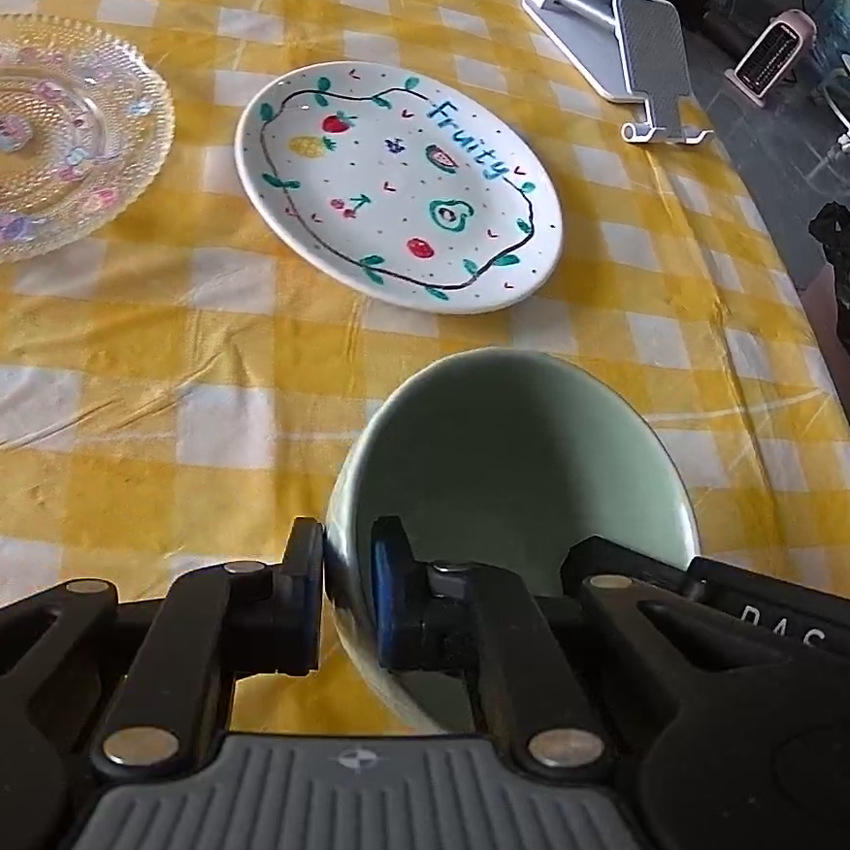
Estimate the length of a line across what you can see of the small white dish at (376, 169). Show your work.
Actual size ≈ 14.1 cm
Edges: (251, 102), (551, 271)
Size in the image = sqrt((551 - 251)^2 + (271 - 102)^2) = 344 px
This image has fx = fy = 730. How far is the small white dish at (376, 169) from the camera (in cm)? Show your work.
Distance from the camera = focal length * actual size / size in the image = 730 * 14.1 / 344 = 29.9 cm
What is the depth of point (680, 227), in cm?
35.0
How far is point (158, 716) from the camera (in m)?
0.06
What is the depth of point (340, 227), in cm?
27.1
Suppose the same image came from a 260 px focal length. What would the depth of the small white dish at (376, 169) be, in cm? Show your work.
Distance from the camera = focal length * actual size / size in the image = 260 * 14.1 / 344 = 10.7 cm
